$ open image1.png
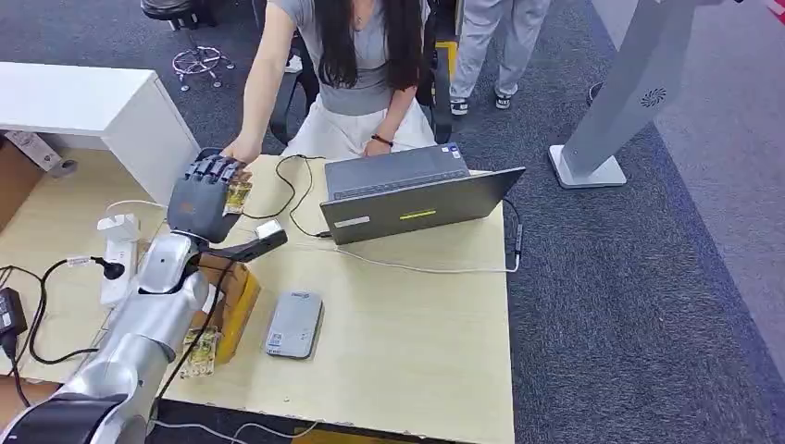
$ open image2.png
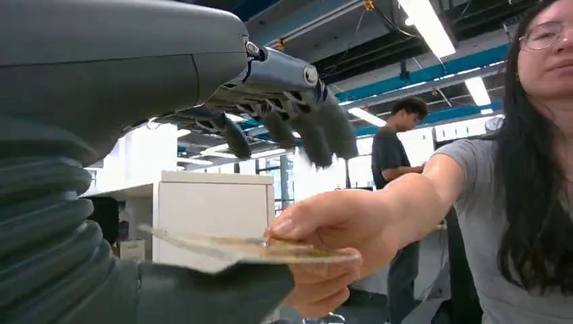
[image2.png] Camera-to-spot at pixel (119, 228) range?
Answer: 26.7 inches
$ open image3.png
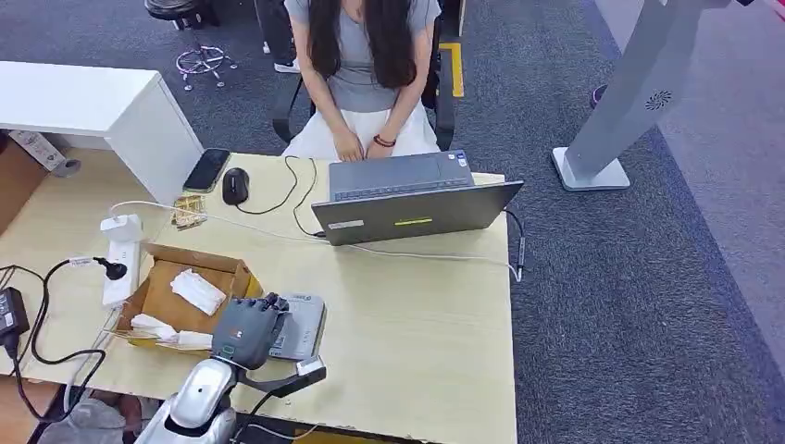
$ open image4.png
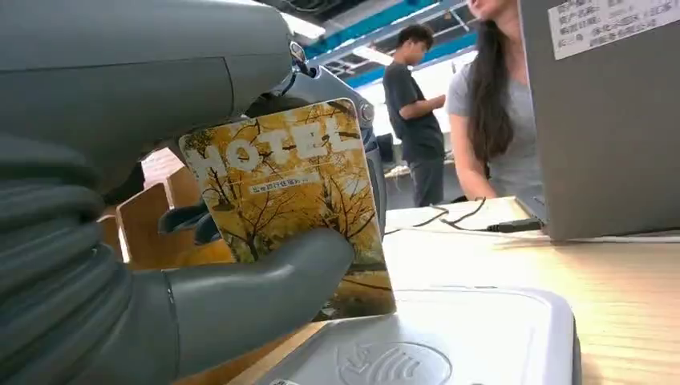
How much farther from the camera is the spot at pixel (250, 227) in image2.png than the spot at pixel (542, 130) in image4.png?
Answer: 8.9 inches
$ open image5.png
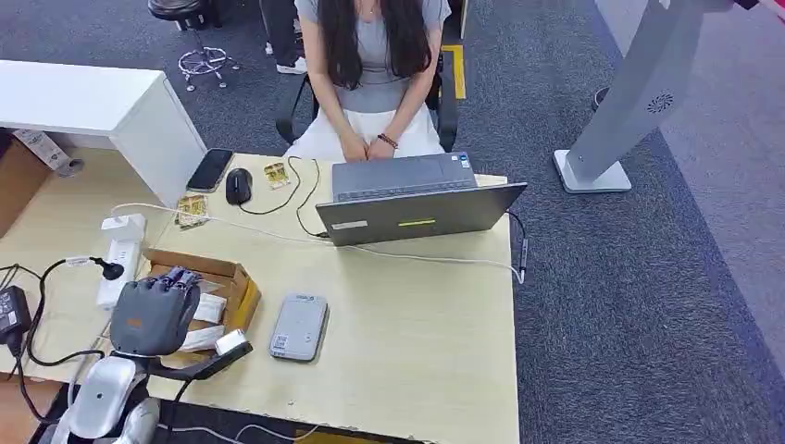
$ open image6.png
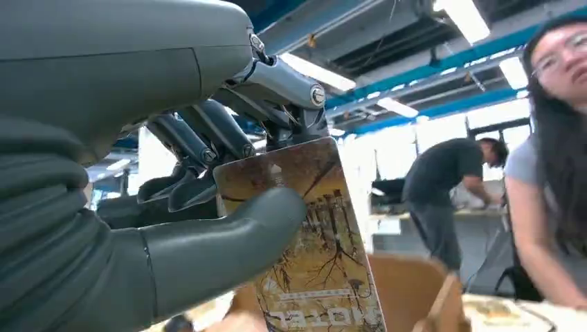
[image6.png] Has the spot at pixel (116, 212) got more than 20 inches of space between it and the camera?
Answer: yes
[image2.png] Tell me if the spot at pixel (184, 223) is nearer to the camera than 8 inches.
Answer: no
